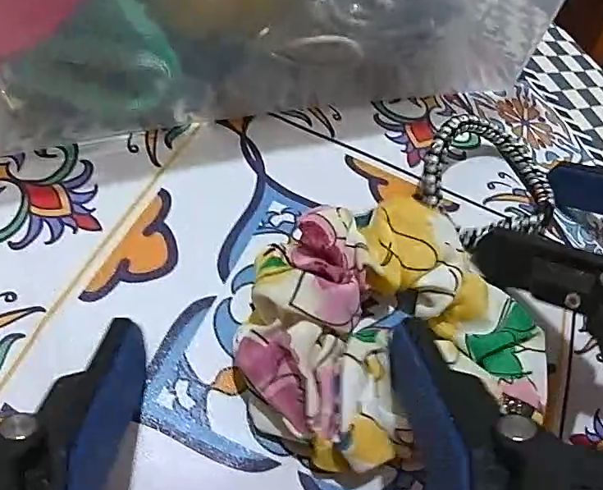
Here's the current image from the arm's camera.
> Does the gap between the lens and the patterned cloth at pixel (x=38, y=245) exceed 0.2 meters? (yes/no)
No.
